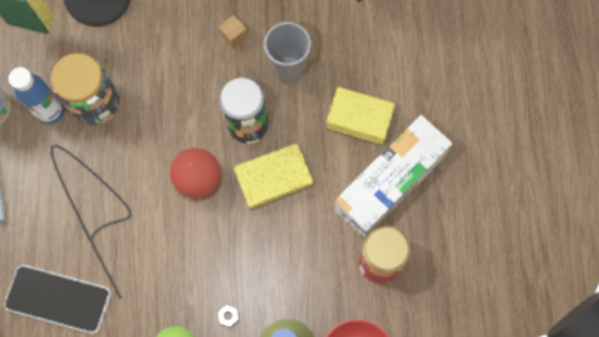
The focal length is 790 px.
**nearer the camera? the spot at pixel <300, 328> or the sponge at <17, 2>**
the spot at pixel <300, 328>

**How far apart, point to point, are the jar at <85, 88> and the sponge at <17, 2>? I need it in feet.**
~0.5 feet

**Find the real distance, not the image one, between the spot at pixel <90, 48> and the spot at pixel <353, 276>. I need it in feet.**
~1.9 feet

